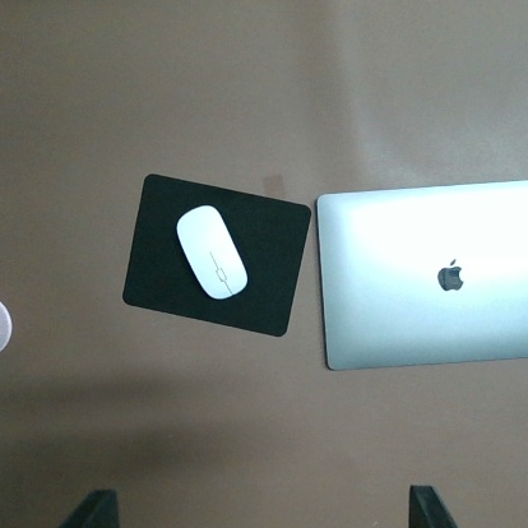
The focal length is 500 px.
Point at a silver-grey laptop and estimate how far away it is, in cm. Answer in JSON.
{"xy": [441, 274], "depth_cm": 59.0}
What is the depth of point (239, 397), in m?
0.616
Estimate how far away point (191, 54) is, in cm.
58.7
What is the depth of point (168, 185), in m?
0.599
